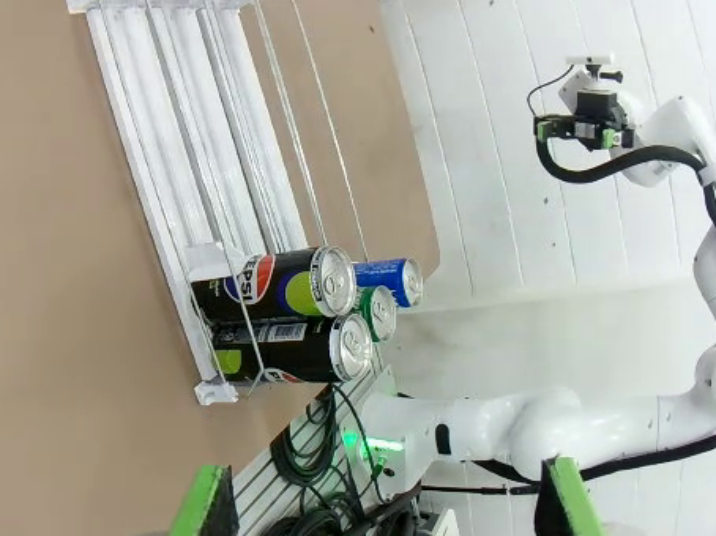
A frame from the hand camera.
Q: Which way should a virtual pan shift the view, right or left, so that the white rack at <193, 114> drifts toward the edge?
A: right
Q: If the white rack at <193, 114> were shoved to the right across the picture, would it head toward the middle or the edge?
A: the middle
